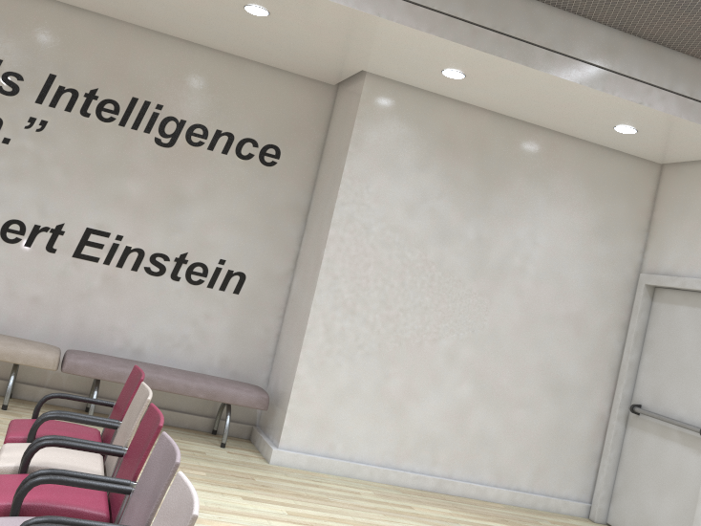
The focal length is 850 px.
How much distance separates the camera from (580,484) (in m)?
8.32

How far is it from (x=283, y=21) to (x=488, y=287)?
3.12m

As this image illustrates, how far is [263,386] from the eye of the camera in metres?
8.18

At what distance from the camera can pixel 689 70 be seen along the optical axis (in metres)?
6.68

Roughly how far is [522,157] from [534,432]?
2.60 m

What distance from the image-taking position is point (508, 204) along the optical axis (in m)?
7.96

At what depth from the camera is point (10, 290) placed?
7.42 meters

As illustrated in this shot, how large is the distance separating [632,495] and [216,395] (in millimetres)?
3906

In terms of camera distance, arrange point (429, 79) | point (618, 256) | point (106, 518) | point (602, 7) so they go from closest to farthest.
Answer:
point (106, 518)
point (602, 7)
point (429, 79)
point (618, 256)

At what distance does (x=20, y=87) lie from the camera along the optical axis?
7367 millimetres

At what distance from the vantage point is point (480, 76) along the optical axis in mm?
6782

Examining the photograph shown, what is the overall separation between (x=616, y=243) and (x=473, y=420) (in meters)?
2.23

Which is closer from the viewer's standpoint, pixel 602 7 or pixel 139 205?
pixel 602 7

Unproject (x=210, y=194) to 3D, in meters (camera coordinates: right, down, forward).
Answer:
(-1.32, -0.64, 7.93)

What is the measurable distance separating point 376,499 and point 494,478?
5.08 feet

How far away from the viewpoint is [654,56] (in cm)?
658

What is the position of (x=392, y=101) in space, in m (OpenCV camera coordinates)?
(0.38, -1.44, 7.56)

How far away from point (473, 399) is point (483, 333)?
615mm

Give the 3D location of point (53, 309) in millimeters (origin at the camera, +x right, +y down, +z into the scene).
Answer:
(-2660, 415, 7542)

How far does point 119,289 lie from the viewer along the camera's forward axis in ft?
25.3

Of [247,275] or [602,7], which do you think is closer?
[602,7]

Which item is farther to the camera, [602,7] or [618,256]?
[618,256]

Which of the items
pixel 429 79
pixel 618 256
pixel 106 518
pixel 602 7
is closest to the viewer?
pixel 106 518
